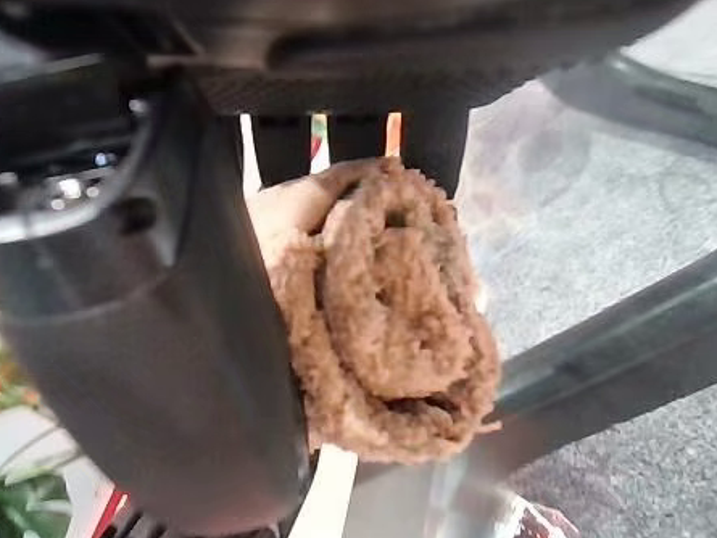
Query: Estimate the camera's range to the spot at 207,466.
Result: 3.2 in or so.
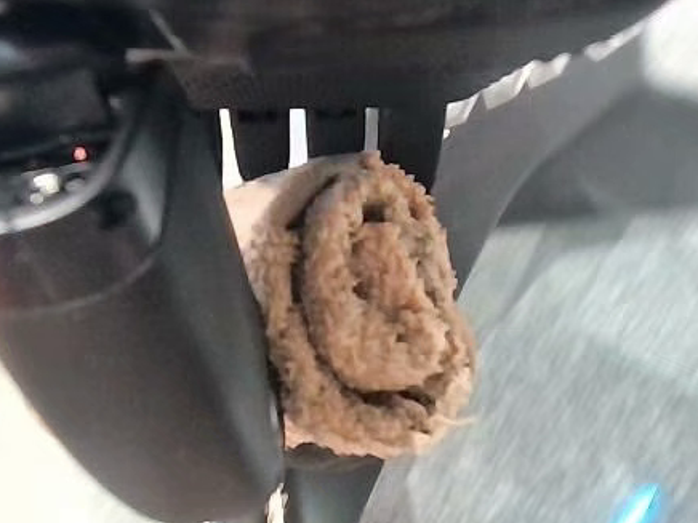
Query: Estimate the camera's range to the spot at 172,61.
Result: 2.3 in or so.
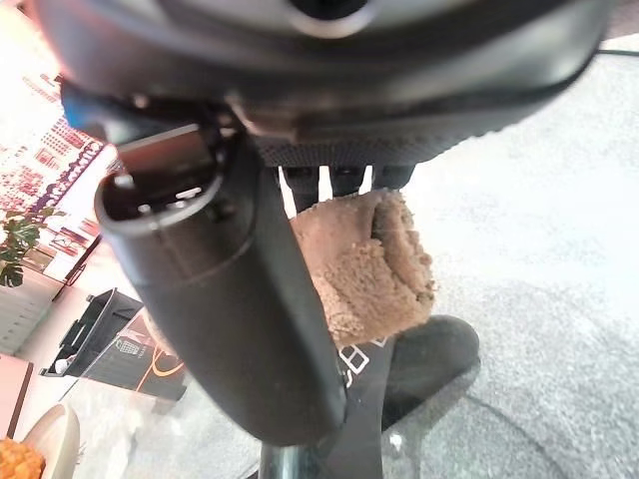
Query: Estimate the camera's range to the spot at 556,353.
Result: 16.0 in or so.
